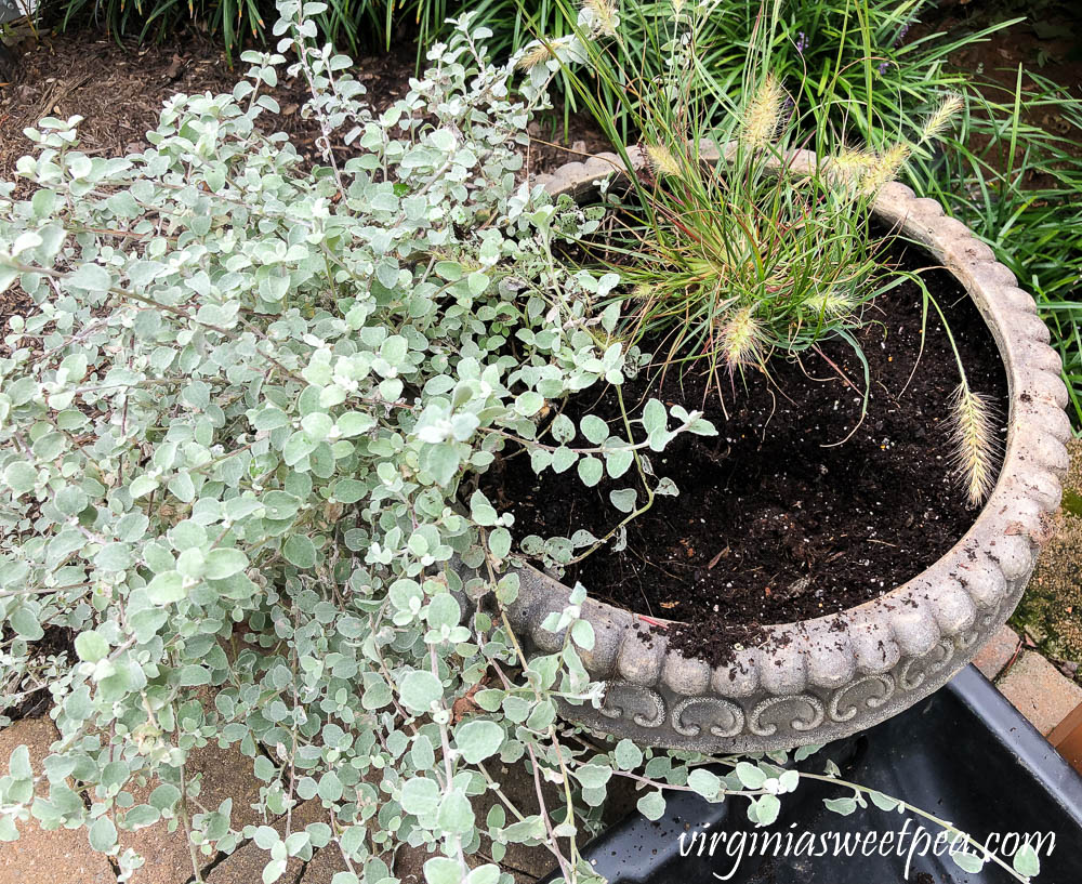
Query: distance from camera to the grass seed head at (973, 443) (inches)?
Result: About 37 in
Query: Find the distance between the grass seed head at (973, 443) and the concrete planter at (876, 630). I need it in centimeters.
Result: About 18 cm
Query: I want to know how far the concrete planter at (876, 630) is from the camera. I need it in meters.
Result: About 0.86 m
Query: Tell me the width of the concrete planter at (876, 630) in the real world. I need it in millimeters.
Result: About 458 mm
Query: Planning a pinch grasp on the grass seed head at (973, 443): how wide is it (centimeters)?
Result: About 4 cm
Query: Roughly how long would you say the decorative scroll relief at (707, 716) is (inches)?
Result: About 2 in
